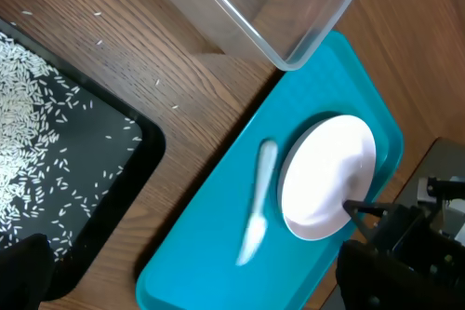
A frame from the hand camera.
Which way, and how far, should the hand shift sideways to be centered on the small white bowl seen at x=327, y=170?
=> right: 191 mm
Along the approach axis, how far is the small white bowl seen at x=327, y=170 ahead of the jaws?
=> about 303 mm
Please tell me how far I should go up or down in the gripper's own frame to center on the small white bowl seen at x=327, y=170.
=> down: 155 mm
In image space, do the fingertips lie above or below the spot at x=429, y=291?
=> above
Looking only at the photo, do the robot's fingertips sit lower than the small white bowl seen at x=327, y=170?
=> yes
